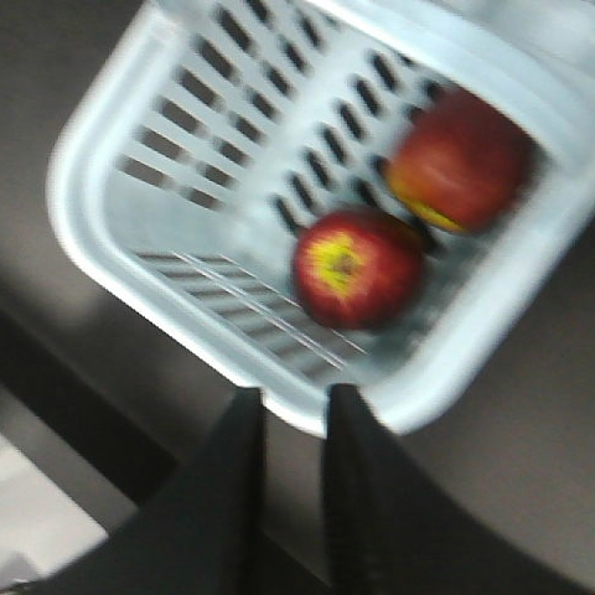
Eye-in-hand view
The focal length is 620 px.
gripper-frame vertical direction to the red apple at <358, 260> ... down
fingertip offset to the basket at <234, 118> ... 0.029 m left, then 0.032 m up, then 0.253 m forward
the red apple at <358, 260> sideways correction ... 0.035 m right
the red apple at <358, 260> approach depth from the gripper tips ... 0.191 m
